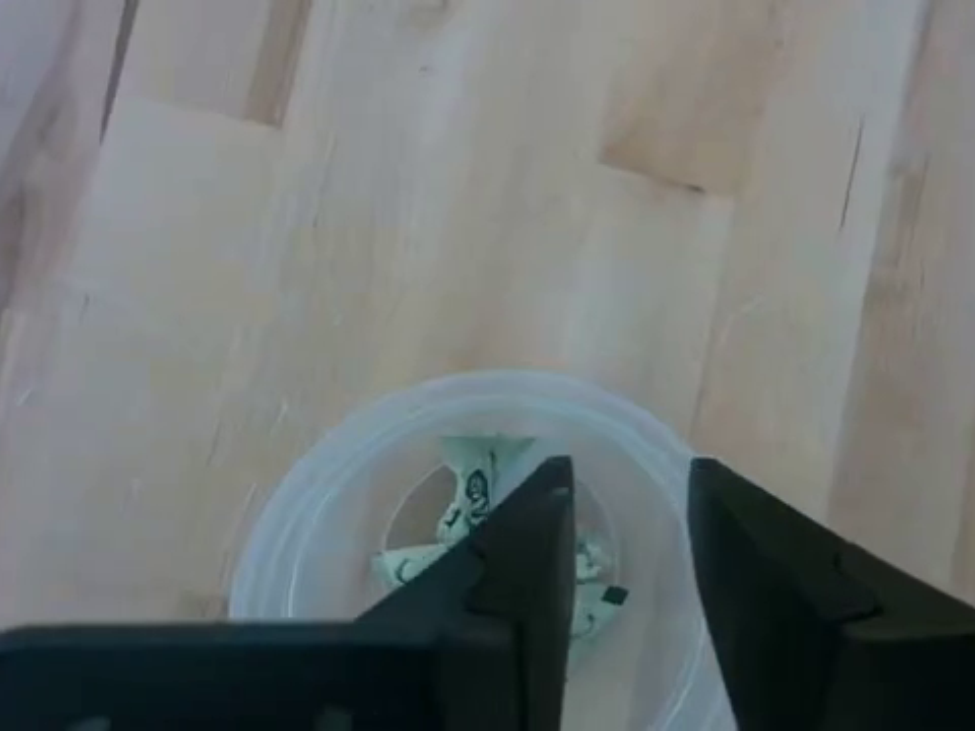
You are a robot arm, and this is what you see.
**Question:** Would you say the round bin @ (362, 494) is less than 5cm from the gripper's fingertips? True or false?
**Answer:** False

